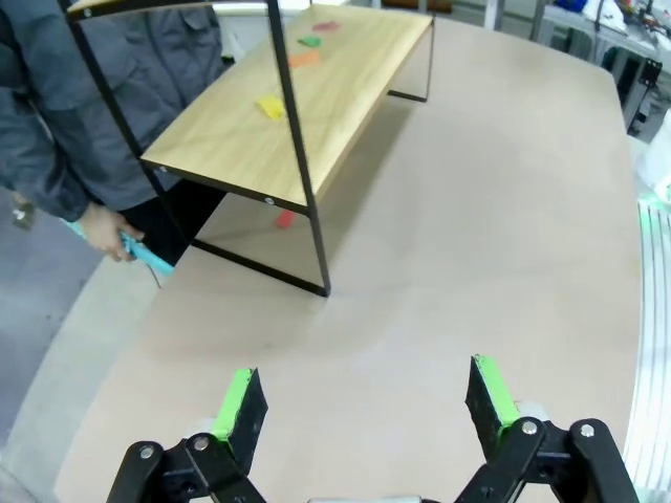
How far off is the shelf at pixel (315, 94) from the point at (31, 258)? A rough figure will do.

2111 mm

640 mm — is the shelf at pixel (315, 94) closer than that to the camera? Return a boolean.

True

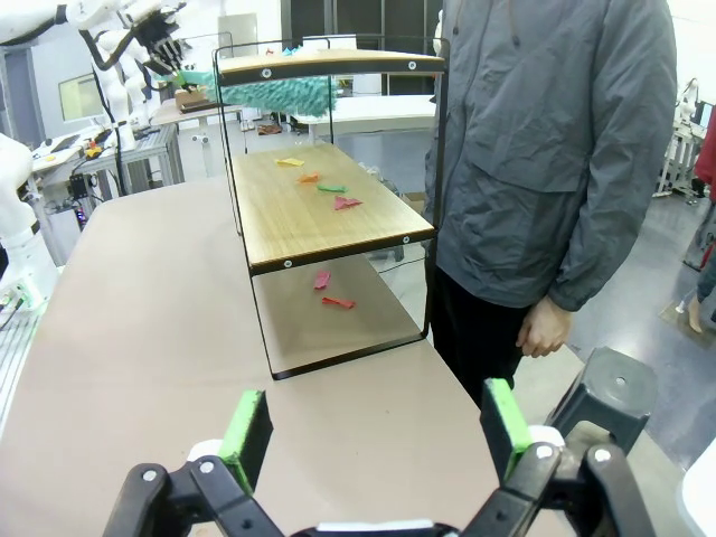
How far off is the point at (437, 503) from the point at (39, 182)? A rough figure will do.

2662 mm

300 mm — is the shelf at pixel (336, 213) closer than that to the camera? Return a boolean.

False

